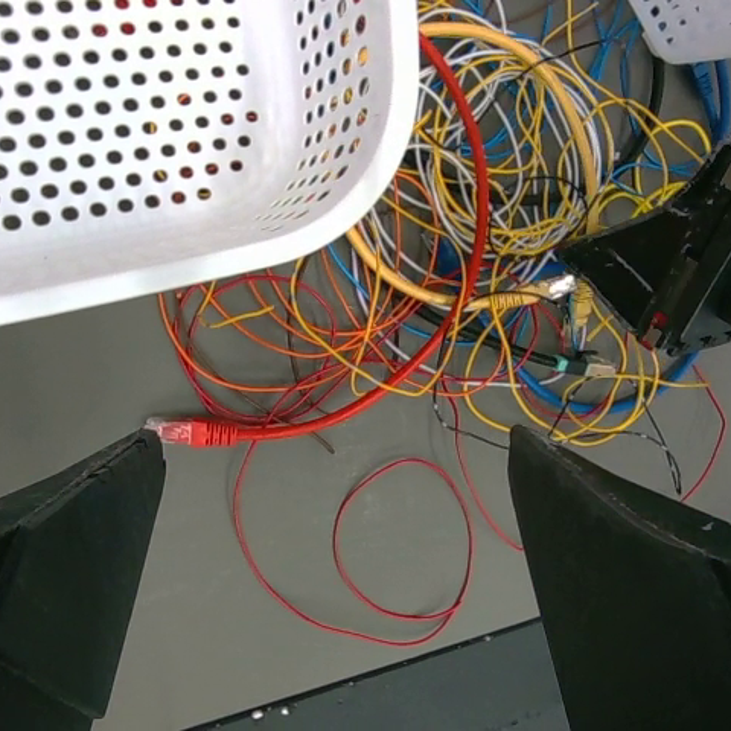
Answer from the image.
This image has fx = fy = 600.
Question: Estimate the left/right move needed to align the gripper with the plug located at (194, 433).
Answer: Left: 6.7 centimetres

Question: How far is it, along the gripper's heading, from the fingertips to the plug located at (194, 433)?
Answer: Approximately 7.9 centimetres

